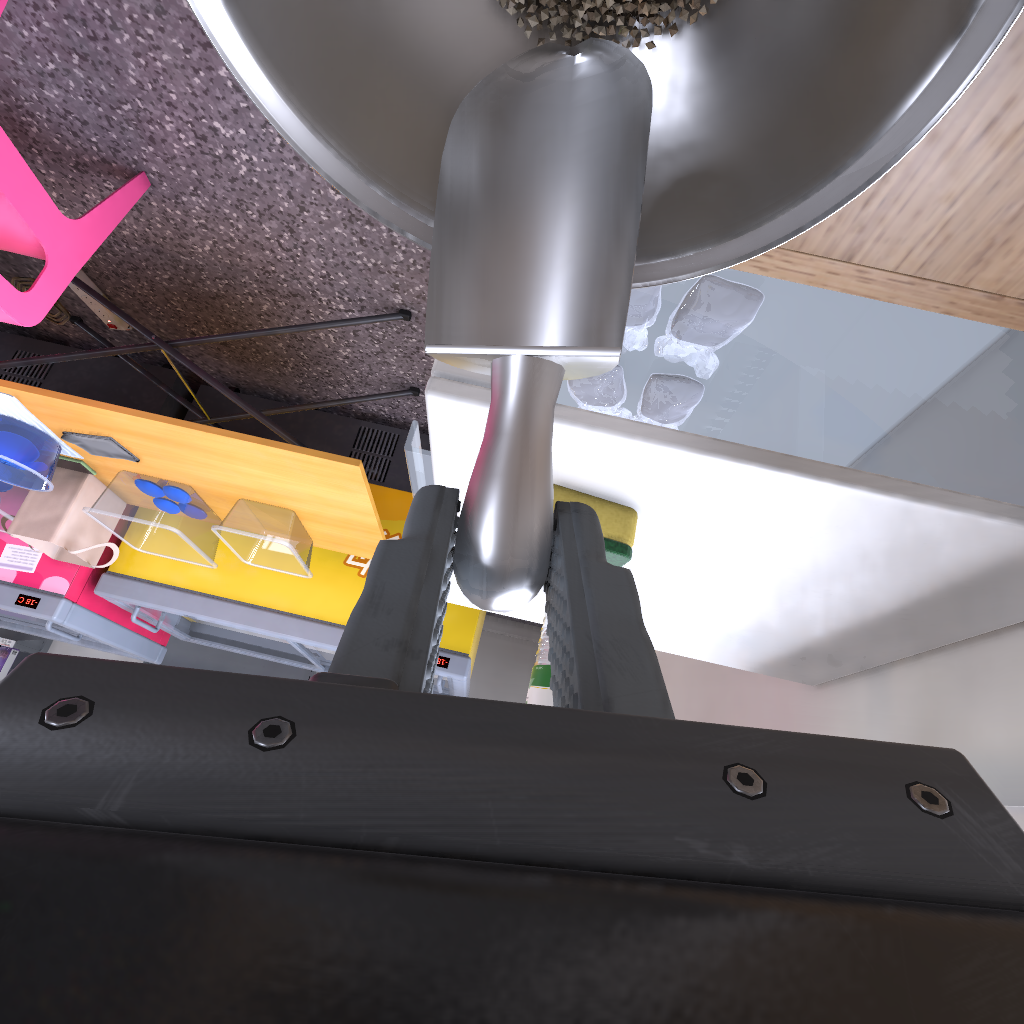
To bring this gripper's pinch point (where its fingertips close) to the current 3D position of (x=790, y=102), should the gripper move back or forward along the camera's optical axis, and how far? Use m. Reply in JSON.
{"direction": "forward", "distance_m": 0.028}

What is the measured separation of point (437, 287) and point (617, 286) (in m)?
0.044

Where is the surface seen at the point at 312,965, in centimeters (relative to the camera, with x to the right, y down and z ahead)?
(-1.5, 3.3, 4.8)

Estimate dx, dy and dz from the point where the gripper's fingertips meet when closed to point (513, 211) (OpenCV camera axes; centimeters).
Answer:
(0.3, -8.4, 0.8)

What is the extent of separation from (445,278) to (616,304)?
0.142ft

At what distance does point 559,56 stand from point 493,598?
14.7 cm

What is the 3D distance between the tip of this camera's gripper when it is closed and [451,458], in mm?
223

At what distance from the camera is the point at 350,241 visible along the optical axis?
1468mm

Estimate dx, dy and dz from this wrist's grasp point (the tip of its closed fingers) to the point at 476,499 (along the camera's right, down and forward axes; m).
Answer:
(-0.006, -0.007, -0.018)

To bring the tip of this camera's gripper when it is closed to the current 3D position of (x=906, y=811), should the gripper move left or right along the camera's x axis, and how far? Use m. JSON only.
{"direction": "right", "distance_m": 0.044}

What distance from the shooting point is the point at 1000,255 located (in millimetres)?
278

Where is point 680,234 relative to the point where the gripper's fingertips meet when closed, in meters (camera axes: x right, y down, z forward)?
(0.056, -0.094, 0.046)

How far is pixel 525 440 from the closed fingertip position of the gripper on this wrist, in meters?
0.026

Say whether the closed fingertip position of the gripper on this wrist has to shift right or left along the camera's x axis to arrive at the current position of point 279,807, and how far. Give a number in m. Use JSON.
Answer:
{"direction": "left", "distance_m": 0.019}

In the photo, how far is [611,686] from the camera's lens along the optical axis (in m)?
0.100

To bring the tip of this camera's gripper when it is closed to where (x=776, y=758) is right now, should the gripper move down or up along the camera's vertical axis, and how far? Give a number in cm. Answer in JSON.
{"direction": "down", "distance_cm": 2.4}

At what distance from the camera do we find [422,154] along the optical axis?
0.219 meters

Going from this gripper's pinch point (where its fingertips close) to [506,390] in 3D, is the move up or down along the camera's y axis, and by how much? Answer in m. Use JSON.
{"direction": "up", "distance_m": 0.032}

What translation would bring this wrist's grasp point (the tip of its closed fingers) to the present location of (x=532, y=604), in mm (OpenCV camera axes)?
(22, 84, 455)

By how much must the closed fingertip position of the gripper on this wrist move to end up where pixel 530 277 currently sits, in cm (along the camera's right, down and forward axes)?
(0.7, -6.6, 0.8)
